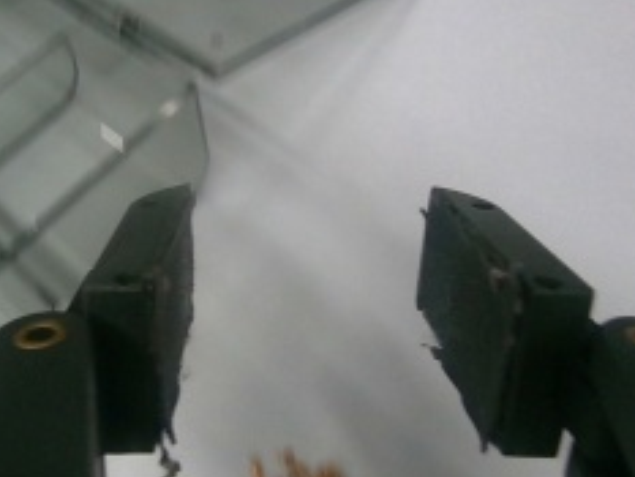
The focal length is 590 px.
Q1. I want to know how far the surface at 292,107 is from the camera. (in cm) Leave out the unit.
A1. 19.6

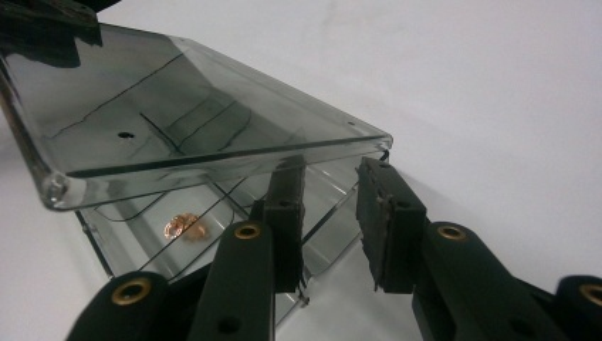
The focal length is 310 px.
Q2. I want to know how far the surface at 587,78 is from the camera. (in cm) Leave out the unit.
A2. 19.9

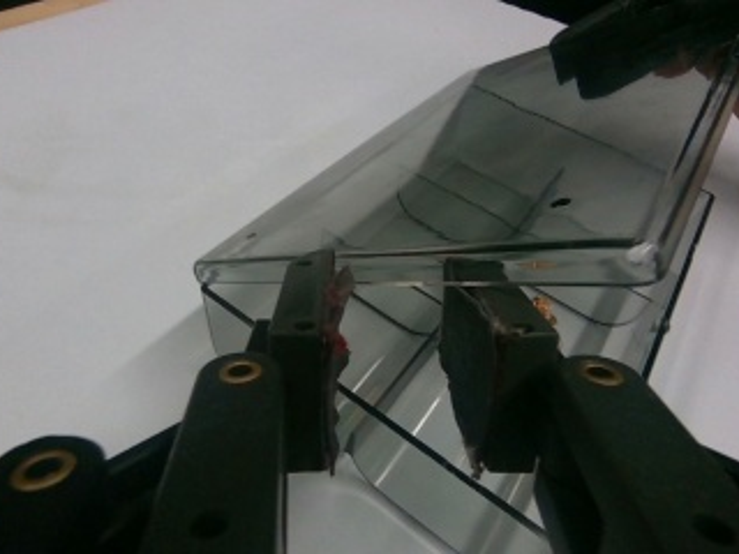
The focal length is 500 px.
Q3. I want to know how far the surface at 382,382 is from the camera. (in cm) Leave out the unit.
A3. 18.4

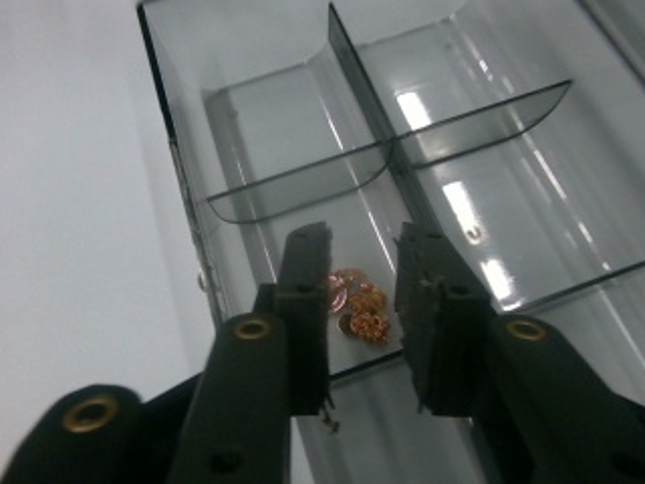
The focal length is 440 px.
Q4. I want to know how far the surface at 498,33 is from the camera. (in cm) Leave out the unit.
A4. 17.6

